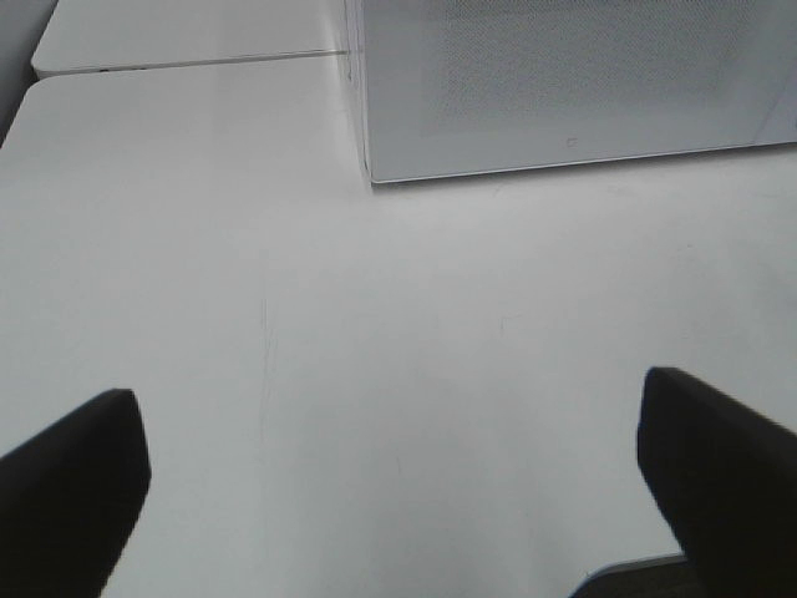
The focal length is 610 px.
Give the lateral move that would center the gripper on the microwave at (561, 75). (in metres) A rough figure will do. right: 0.13 metres
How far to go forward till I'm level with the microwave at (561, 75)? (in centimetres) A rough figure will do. 37 centimetres
